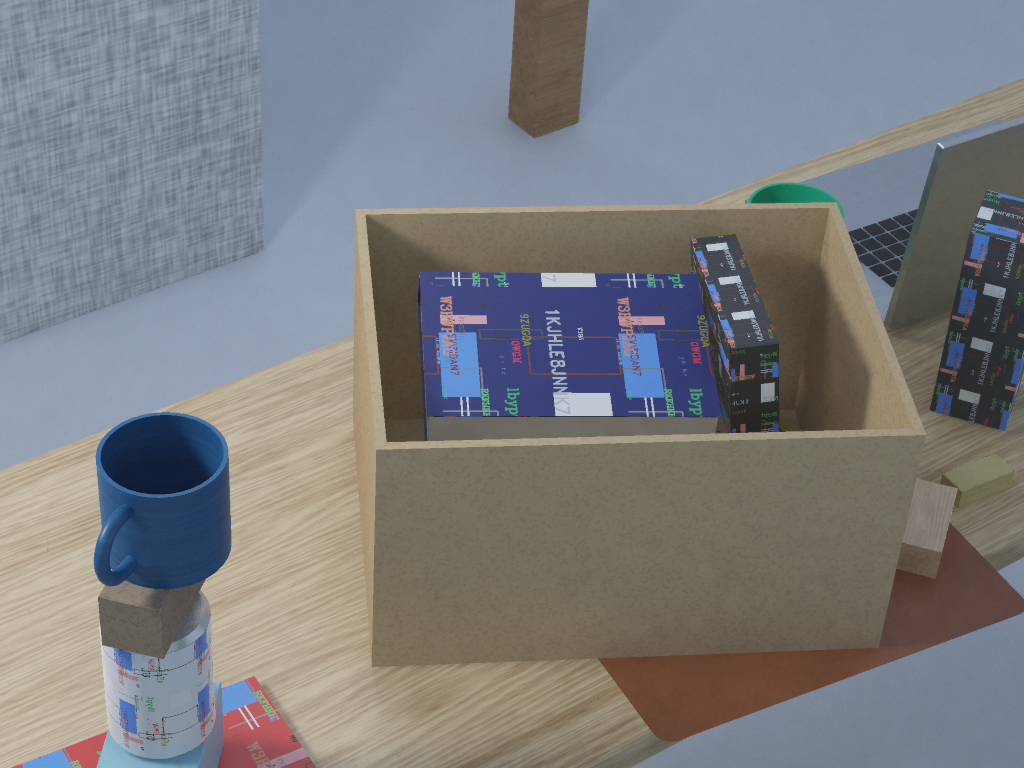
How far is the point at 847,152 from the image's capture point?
230.3 cm

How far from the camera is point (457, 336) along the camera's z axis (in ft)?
5.554

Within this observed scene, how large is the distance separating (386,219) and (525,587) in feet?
1.097

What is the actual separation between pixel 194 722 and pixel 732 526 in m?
0.424

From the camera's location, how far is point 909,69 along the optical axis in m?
3.857

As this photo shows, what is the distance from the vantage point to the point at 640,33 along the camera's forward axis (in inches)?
153.72

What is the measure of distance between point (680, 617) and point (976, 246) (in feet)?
1.406

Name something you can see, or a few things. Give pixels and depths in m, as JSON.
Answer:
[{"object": "can", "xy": [163, 691], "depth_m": 1.462}]

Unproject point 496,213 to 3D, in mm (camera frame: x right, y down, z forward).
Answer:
(-13, -139, 1792)

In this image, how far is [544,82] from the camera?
3552 millimetres

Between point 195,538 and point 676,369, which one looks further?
point 676,369

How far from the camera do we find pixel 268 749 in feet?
5.269

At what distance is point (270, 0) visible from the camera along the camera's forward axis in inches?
154.52

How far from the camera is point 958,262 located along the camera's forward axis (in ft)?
6.698

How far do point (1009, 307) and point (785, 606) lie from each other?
1.208ft

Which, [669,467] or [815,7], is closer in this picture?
[669,467]

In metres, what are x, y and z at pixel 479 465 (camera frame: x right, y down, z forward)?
(-0.023, 0.058, 1.572)
